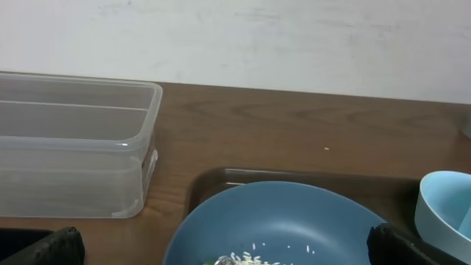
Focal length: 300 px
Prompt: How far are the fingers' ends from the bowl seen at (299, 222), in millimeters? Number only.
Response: 221

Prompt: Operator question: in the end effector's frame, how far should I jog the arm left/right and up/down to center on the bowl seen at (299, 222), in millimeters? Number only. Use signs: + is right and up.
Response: (72, -136)

